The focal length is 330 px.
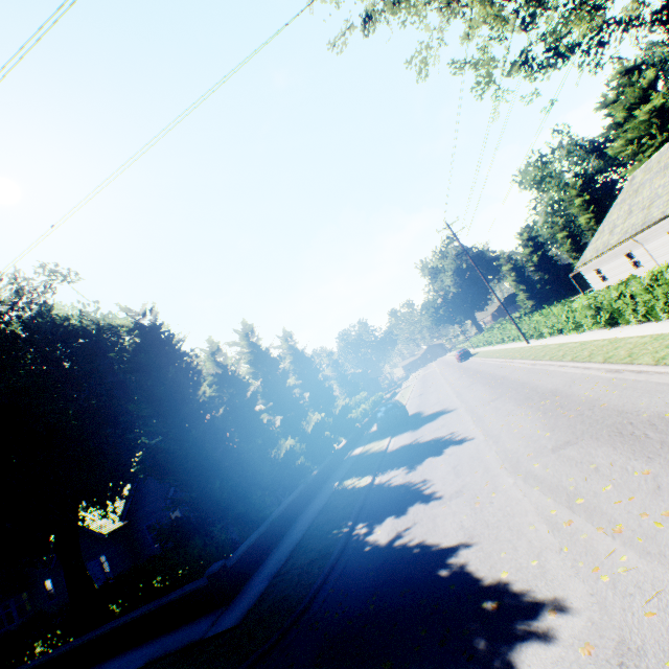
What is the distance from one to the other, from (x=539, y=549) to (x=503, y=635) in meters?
1.42

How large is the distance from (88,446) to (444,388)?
24.6 meters

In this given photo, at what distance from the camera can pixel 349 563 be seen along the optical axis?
7.37m

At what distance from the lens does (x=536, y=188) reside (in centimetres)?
6519

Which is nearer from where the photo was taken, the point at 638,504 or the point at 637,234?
the point at 638,504

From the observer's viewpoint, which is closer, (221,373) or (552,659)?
(552,659)

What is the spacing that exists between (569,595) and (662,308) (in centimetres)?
1260

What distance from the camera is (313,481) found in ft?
52.6

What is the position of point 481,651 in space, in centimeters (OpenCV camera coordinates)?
(163, 351, 370)

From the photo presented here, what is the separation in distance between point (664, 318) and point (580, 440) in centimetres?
830

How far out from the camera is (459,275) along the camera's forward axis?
73500mm

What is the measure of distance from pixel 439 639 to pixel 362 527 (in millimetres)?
5130

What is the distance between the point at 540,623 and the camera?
12.0ft

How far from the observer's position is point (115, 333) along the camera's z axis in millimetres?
15438

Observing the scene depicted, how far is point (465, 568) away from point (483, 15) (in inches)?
838

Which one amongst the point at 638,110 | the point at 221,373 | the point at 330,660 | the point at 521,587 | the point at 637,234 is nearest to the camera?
the point at 521,587

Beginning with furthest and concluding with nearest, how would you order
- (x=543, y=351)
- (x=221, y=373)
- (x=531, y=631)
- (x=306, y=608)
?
(x=543, y=351) > (x=221, y=373) > (x=306, y=608) > (x=531, y=631)

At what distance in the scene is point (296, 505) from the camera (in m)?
13.8

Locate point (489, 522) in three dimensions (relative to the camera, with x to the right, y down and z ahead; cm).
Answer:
(279, 337, 602)

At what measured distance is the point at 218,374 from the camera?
53.4 feet

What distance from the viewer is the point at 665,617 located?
306 centimetres

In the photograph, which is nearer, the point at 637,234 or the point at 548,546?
the point at 548,546

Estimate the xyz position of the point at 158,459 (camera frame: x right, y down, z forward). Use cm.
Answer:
(-674, 478, 1280)
